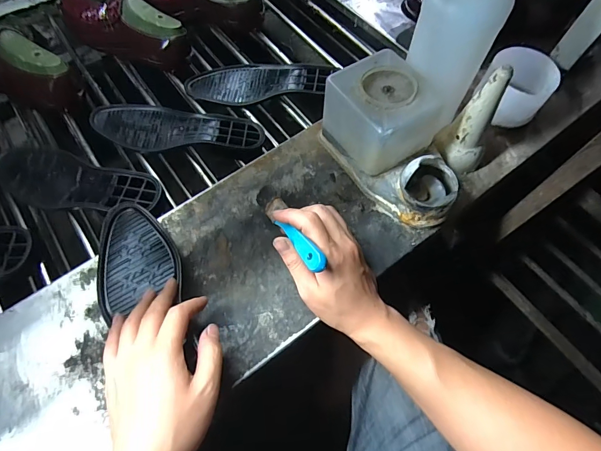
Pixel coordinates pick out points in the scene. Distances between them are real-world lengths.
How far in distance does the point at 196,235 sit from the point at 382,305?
24.7 cm

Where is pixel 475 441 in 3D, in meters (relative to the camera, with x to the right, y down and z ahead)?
(0.156, 0.193, 0.338)

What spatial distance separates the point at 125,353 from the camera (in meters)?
0.332

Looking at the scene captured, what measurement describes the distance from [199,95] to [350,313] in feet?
1.546

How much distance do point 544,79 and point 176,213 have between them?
539 mm

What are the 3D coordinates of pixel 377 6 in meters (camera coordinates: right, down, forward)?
(0.142, -0.407, 0.671)

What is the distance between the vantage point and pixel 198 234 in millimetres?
470

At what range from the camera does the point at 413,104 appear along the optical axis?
0.414 m

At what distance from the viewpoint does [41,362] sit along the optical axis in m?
0.405

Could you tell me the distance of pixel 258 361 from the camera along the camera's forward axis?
0.408 meters

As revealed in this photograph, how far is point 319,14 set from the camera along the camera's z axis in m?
0.735

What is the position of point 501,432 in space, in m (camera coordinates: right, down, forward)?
(0.172, 0.178, 0.325)

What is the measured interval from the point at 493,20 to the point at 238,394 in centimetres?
87.2

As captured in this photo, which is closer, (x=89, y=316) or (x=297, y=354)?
(x=89, y=316)

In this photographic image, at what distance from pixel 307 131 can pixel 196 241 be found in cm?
22.9

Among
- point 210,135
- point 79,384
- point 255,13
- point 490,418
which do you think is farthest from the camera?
point 255,13

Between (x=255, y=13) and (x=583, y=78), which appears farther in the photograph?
(x=255, y=13)

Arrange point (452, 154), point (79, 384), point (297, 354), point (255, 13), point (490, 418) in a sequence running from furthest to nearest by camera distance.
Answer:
point (297, 354), point (255, 13), point (452, 154), point (79, 384), point (490, 418)

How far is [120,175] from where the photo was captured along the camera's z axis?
20.64 inches

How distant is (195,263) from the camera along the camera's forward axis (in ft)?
1.482

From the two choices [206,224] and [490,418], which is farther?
[206,224]

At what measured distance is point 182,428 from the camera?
11.65 inches

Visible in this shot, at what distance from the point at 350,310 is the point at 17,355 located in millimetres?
382
